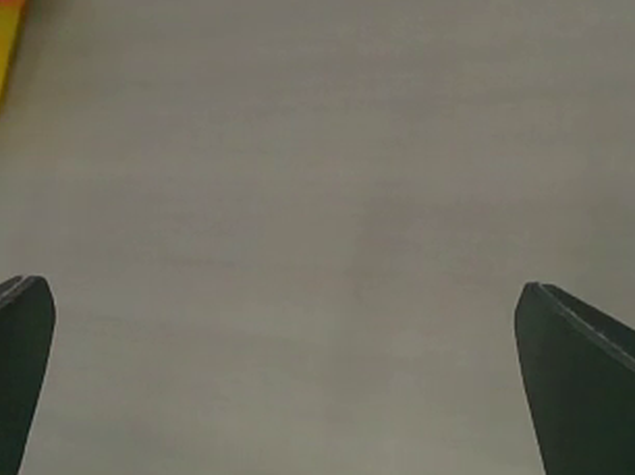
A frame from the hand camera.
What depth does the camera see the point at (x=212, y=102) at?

About 0.501 meters

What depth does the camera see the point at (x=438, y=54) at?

About 0.419 meters

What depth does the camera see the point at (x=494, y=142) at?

About 0.388 meters

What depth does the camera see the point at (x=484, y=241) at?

About 0.378 meters

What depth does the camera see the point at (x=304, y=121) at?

About 0.456 meters

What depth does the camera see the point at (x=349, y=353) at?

About 0.401 meters

